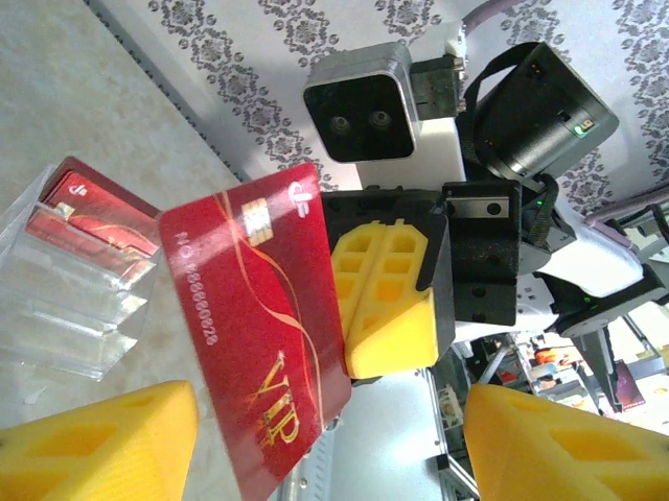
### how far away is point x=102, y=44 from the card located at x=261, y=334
56.4 cm

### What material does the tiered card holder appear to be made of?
Clear plastic

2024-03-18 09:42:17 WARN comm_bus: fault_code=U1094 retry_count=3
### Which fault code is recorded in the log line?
U1094

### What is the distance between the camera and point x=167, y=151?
52.9 cm

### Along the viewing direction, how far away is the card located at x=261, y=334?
10.6 cm

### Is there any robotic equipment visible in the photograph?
Yes, there is.

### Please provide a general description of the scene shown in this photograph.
A robotic gripper with yellow fingertips holds a red card bearing gold decoration, above a pale surface on which a clear holder contains another red card. A second robotic arm with black and white parts and yellow fingertips is visible nearby. The background includes a surface with a grey ornamental pattern and a cluttered area in the lower right.

